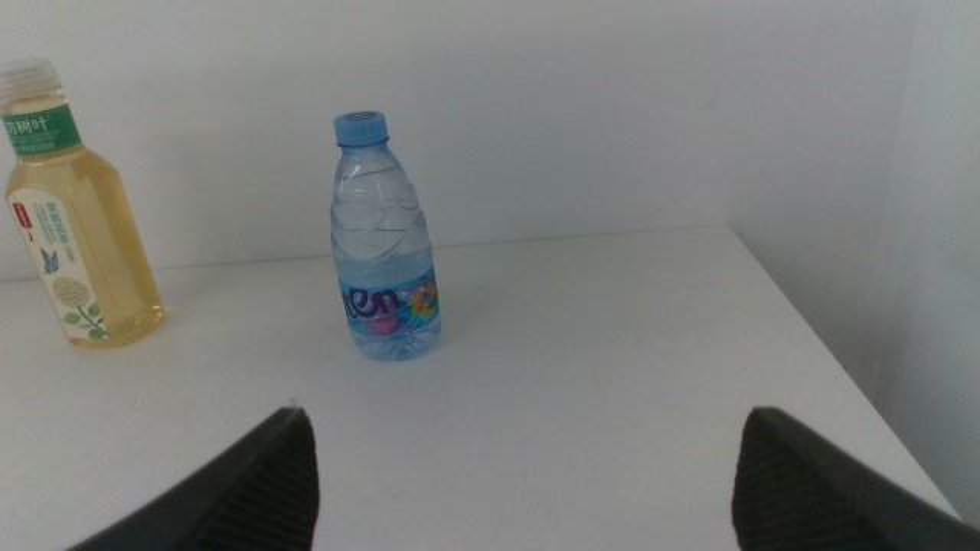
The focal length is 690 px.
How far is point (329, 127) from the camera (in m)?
0.604
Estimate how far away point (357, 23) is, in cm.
56.4
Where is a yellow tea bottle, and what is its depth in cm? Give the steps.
Position in the image: (68, 207)
Endpoints: (11, 69), (129, 344)
Size in the image = √((129 − 11)² + (344 − 69)²) = 299 px
True size ≈ 20.6 cm
Depth = focal length × true size ÷ size in the image = 690 × 20.6 ÷ 299 = 47.5 cm
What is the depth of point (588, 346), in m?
0.486
